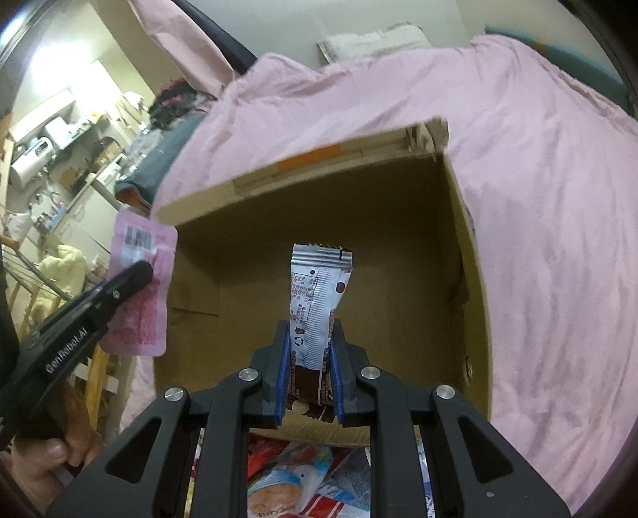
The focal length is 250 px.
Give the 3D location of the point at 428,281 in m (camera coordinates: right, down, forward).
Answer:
(0.114, 0.016, 0.214)

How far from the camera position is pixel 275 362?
0.271 ft

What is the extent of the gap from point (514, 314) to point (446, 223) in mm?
122

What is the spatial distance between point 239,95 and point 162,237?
2.425 feet

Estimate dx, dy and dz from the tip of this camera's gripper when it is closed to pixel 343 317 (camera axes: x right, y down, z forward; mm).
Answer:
(33, 15, 109)

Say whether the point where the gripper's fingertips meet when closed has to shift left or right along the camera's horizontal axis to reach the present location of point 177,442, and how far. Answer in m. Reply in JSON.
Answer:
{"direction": "left", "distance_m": 0.036}

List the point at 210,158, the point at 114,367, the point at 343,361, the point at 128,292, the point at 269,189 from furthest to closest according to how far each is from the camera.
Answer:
the point at 114,367, the point at 210,158, the point at 269,189, the point at 128,292, the point at 343,361

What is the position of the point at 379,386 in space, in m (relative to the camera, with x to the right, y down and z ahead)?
(0.022, 0.037, 0.067)

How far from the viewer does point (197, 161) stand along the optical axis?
50.6cm

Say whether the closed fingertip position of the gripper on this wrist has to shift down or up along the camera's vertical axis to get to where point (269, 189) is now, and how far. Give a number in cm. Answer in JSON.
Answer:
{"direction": "up", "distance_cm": 9.6}

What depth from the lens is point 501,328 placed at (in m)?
0.177

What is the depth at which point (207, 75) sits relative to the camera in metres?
0.707

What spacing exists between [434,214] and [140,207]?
570 millimetres

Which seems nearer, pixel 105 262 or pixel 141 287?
pixel 141 287

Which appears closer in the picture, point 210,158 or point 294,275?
point 294,275

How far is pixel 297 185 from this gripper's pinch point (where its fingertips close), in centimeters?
11.1

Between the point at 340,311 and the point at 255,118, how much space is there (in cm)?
67.9

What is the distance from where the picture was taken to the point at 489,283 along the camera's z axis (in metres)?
0.205

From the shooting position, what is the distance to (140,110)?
198.2 cm

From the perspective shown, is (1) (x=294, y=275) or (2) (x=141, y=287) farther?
(2) (x=141, y=287)

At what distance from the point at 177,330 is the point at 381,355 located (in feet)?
0.690

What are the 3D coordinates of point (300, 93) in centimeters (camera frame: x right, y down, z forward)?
(-3.1, -60.7, 71.8)

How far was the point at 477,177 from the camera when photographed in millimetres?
277

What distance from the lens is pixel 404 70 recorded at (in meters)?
0.570

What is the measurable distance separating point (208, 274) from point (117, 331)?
163mm

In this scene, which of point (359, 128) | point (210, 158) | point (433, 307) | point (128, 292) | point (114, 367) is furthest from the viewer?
point (114, 367)

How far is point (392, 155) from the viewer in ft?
0.495
